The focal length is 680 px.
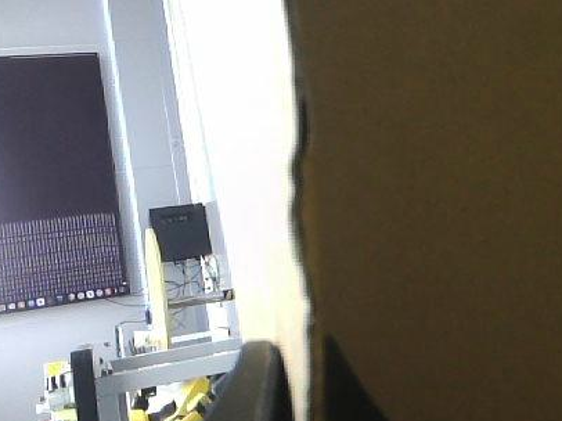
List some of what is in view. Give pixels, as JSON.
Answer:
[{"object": "board", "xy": [514, 187]}]

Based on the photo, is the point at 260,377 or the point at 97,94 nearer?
the point at 260,377

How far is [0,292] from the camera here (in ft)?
12.010

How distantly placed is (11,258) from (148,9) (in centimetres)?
160.8

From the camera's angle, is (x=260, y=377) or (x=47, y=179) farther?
(x=47, y=179)

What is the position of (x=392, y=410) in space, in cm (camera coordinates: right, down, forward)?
(2.2, 4.0, 13.6)

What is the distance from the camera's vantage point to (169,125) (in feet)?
12.973

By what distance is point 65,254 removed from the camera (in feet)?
12.338

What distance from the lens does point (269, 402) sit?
93 mm

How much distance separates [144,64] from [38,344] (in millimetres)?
1662

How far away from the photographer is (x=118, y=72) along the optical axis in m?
3.919

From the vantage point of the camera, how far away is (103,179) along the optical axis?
3.855 meters

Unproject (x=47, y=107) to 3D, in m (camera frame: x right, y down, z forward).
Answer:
(-1.291, -0.573, 3.818)

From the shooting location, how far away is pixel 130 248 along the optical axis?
12.616 ft

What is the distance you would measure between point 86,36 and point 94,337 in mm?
1694

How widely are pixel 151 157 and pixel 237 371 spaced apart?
3893 millimetres

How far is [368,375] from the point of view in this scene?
13.7cm

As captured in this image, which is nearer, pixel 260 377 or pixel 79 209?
pixel 260 377
